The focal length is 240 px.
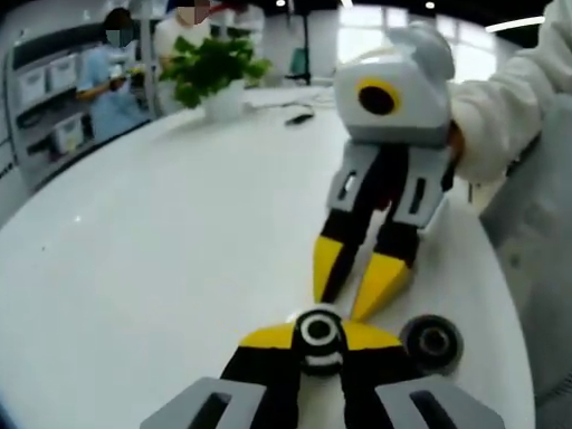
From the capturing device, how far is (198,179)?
0.344 m

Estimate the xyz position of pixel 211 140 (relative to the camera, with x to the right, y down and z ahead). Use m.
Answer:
(-0.181, -0.175, 0.532)

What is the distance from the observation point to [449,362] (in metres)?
0.086

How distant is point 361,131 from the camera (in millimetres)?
154

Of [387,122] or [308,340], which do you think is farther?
[387,122]

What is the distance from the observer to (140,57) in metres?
1.557

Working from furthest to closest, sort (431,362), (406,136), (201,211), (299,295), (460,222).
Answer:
(201,211)
(460,222)
(299,295)
(406,136)
(431,362)

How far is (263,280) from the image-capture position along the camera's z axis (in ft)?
0.579

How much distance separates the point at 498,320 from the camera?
0.357ft

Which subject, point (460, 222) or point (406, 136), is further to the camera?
point (460, 222)

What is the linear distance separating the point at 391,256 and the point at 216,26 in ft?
11.933

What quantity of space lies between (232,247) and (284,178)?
0.140m

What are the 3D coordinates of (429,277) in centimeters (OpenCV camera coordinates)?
(11.1, 5.0, 15.7)

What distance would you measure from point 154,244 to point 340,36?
508.5 cm

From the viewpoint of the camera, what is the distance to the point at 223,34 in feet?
8.409

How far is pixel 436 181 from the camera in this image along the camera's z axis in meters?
0.126

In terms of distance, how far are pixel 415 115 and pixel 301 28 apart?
4.993 m

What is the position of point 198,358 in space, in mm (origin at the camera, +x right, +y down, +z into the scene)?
(-59, 90, 124)

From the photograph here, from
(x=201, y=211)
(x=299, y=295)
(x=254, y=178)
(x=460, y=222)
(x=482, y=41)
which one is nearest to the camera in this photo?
(x=299, y=295)

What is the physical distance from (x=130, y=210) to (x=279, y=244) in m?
0.237

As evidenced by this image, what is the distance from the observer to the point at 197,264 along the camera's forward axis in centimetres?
19.6

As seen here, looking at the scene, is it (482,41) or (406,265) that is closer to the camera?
(406,265)

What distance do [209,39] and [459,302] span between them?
0.832 metres
